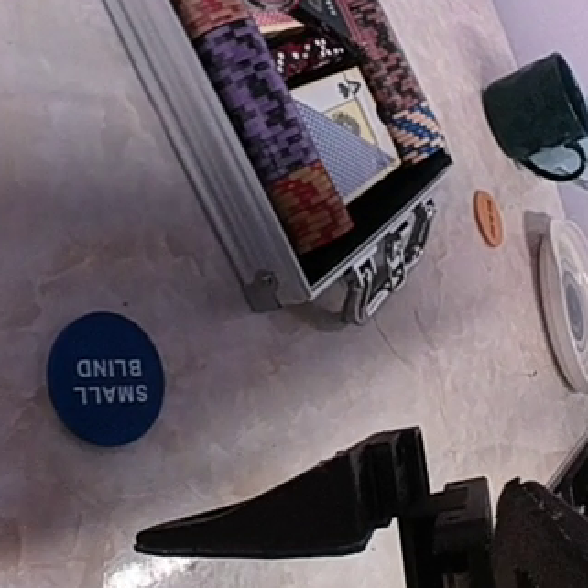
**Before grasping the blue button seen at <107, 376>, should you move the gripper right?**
No

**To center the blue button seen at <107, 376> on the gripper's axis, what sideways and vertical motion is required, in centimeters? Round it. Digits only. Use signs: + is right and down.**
[-4, 6]

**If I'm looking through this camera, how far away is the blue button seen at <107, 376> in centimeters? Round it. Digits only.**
22

